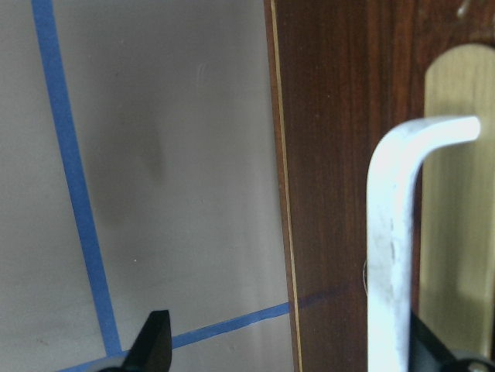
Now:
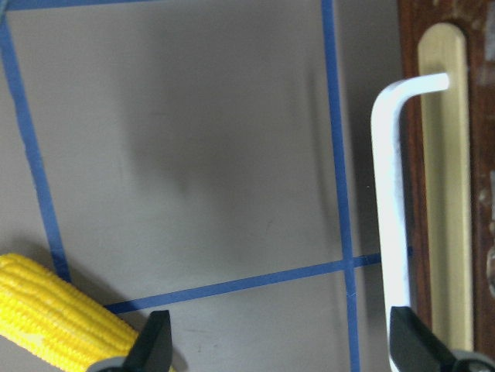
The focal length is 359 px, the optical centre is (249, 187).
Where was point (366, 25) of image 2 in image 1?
[109, 42]
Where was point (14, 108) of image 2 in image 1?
out of view
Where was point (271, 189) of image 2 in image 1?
out of view
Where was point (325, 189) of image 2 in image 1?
[68, 269]
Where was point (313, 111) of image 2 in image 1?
[34, 163]
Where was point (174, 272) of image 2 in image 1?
out of view
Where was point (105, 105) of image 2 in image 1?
out of view
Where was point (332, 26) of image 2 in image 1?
[51, 42]
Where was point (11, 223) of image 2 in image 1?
out of view
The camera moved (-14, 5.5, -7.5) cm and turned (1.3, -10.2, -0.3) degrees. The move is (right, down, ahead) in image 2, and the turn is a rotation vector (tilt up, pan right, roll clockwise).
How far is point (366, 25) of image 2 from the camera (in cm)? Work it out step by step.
Match in image 1: (109, 42)
Lens distortion: small
Corrected for the turn = (109, 42) rotated by (-1.3, 10.2, 0.3) degrees = (180, 58)
Disparity in x = 180 - 366 = -186 px
Pixels from centre = 180 - 249 = -69 px
Depth = (focal length × move right - pixels from centre × move ahead) / disparity = (359 × (-14) - (-69) × (-7.5)) / (-186) = (-5026 - 517.5) / (-186) = -5543.5 / (-186) = 29.8 cm
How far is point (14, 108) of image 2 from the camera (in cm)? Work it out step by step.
Match in image 1: out of view, so can't triangulate
Depth by eye ≈ 26.0 cm
